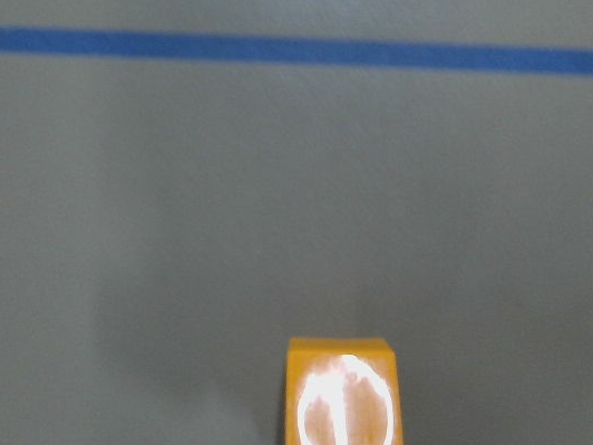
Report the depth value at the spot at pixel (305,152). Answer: Estimated at 19.1 centimetres.
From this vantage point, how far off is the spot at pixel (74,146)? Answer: The spot at pixel (74,146) sits about 19.2 centimetres away.
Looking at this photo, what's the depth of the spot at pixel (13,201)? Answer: The camera is 19.1 centimetres from the spot at pixel (13,201).
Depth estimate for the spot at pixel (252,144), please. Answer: Approximately 19.2 centimetres.
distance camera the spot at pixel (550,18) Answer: About 19.3 centimetres.
